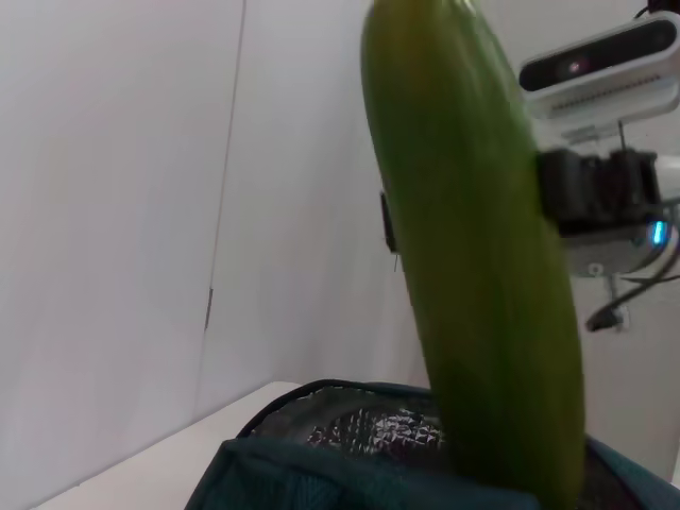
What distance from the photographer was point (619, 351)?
121.0 cm

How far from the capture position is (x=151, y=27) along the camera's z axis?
47.1 centimetres

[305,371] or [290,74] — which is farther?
[305,371]

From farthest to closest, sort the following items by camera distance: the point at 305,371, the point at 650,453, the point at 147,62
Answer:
the point at 650,453 > the point at 305,371 > the point at 147,62

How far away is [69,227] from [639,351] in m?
1.073

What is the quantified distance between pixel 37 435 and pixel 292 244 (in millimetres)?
362

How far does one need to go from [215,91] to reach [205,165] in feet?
0.205

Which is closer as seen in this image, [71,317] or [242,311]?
[71,317]

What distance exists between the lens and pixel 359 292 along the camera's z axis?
38.78 inches

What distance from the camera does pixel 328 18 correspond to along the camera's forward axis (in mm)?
721

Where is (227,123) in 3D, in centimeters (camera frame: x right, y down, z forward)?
(-9.5, -12.0, 58.2)

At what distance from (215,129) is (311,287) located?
0.306 metres

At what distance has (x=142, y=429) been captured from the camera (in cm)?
56.0

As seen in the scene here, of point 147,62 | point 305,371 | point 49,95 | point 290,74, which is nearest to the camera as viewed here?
point 49,95

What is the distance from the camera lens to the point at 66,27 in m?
0.404

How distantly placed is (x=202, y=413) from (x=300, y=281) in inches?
8.22

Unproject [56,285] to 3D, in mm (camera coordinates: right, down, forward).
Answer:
(-185, 18, 437)

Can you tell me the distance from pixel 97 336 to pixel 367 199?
0.524m

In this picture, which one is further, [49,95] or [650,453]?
[650,453]

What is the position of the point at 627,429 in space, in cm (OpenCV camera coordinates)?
(53.7, 31.5, 119.6)

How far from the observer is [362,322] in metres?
1.027

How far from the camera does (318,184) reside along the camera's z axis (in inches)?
30.57

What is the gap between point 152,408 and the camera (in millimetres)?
566
